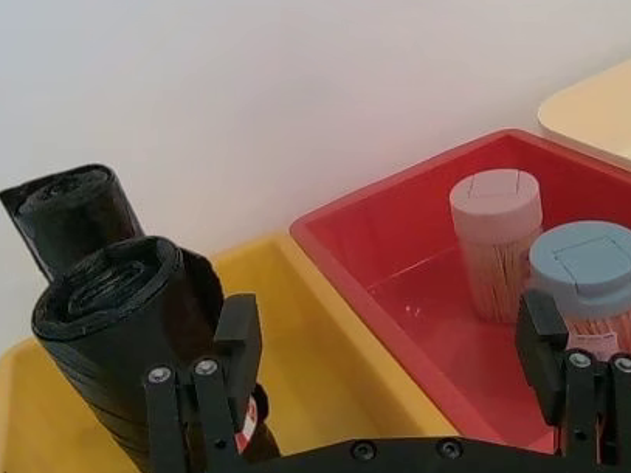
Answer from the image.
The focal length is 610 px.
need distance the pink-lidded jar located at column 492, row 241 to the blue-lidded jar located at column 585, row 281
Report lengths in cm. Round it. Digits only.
8
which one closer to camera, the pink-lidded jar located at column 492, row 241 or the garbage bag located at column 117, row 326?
garbage bag
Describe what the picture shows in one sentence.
A black gripper is held over a yellow bin with black plastic rolls and a red bin with two lidded jars of thin sticks, against a pale wall.
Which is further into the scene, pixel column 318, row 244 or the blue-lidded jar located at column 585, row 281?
pixel column 318, row 244
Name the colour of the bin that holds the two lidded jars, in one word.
Red
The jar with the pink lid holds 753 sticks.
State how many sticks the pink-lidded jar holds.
The pink-lidded jar holds 753 sticks.
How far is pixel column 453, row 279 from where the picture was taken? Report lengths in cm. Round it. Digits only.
40
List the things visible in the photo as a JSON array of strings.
["black plastic rolls", "yellow bin", "red bin", "jar with a pink lid", "jar with a blue lid", "black gripper", "cream-coloured surface", "white wall"]
